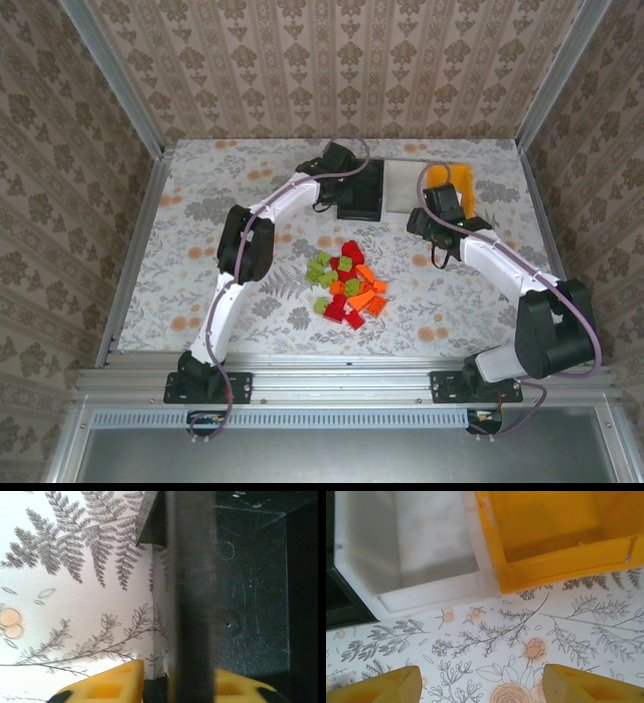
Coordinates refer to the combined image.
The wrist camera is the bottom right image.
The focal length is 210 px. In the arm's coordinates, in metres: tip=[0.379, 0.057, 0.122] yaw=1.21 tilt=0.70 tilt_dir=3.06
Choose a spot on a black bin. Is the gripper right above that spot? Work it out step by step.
Black bin: pixel (331, 612)
Spot straight below the gripper: (506, 658)
Gap right in the image ~ -0.159 m
Gap up in the image ~ 0.045 m
Image right, in the arm's axes = (cos(yaw), sin(yaw)) = (cos(1.21), sin(1.21)) = (0.353, 0.936)
Image up, in the arm's axes = (-sin(yaw), cos(yaw)) = (-0.936, 0.353)
Move = gap right * image right + gap up * image up = -0.159 * (0.353, 0.936) + 0.045 * (-0.936, 0.353) = (-0.098, -0.133) m
New position = tip + move = (0.379, 0.057) + (-0.098, -0.133) = (0.281, -0.076) m
Length of the move = sqrt((-0.098)**2 + (-0.133)**2) = 0.165 m
Lined up (within 0.02 m)? 0.165 >= 0.02, so no
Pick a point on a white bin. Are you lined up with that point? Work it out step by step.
White bin: pixel (431, 594)
Spot straight below the gripper: (506, 658)
Gap right in the image ~ -0.061 m
Gap up in the image ~ 0.058 m
Image right, in the arm's axes = (cos(yaw), sin(yaw)) = (cos(1.21), sin(1.21)) = (0.353, 0.936)
Image up, in the arm's axes = (-sin(yaw), cos(yaw)) = (-0.936, 0.353)
Move = gap right * image right + gap up * image up = -0.061 * (0.353, 0.936) + 0.058 * (-0.936, 0.353) = (-0.076, -0.037) m
New position = tip + move = (0.379, 0.057) + (-0.076, -0.037) = (0.303, 0.020) m
Length of the move = sqrt((-0.076)**2 + (-0.037)**2) = 0.085 m
Lined up (within 0.02 m)? 0.085 >= 0.02, so no
